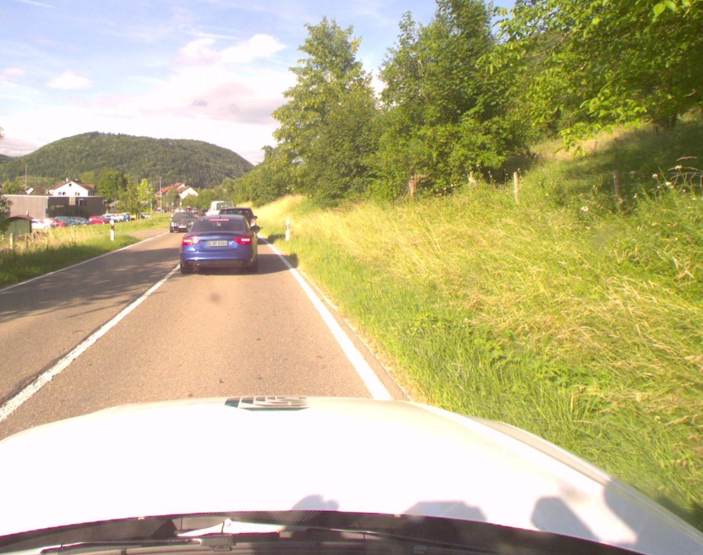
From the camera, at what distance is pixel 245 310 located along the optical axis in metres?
7.67

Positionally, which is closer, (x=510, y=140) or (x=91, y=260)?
(x=91, y=260)

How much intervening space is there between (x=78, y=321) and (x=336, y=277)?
484cm

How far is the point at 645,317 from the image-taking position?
5.45 meters

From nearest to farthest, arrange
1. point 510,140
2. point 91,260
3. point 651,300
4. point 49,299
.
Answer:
point 651,300 < point 49,299 < point 91,260 < point 510,140

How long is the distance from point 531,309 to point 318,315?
2730 millimetres

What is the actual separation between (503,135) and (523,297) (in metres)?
10.8

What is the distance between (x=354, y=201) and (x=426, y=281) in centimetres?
1654

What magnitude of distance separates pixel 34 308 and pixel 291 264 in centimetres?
699

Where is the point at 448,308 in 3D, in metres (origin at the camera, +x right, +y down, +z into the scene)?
(1.22, 0.38, 7.15)

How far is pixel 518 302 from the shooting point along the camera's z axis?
685 cm

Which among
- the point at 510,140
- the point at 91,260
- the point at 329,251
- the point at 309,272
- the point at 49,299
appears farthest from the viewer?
the point at 510,140

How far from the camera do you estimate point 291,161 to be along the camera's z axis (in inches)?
1520

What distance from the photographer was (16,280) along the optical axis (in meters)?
9.84

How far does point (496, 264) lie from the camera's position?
28.1ft

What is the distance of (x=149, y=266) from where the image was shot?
12724mm

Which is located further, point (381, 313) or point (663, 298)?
point (381, 313)

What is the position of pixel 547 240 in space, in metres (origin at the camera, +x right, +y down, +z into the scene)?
(3.11, -0.65, 8.94)

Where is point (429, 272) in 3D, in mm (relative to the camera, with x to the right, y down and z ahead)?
(1230, -111, 8780)

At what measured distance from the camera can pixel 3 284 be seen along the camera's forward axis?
9304mm

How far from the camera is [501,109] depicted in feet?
54.4

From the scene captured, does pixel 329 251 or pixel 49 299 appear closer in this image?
pixel 49 299

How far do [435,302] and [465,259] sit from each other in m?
2.65
